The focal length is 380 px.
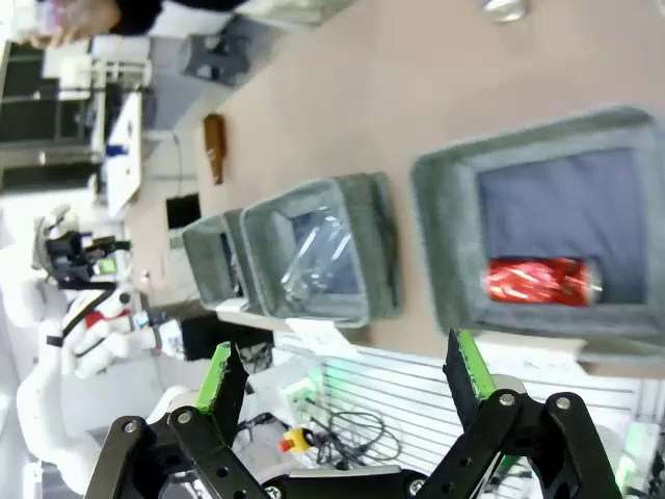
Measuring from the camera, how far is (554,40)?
0.337 metres

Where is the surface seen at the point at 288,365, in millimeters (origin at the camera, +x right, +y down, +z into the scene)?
(-123, 297, 1029)

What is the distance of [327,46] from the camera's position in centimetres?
61.7

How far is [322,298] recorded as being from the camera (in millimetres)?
705

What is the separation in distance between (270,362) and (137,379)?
331.5 cm

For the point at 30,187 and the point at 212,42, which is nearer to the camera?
the point at 212,42

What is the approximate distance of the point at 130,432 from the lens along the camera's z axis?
8.9 centimetres

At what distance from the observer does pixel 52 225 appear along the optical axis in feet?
1.915

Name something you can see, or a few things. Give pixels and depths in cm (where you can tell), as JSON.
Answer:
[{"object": "red can", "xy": [539, 282], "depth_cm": 35.6}, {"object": "silver can", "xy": [506, 9]}]

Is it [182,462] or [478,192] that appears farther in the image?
[478,192]

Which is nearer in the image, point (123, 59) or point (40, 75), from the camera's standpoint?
point (123, 59)

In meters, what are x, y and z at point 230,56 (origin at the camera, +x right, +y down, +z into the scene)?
(-0.723, -1.420, 2.369)

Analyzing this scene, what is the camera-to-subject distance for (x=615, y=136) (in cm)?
29.2

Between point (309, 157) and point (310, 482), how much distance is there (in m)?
0.665

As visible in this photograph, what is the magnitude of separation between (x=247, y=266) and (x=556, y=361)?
607 mm

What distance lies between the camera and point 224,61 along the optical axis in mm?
2345

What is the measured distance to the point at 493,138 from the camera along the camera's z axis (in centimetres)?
33.3

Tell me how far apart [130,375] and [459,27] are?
520.1 cm
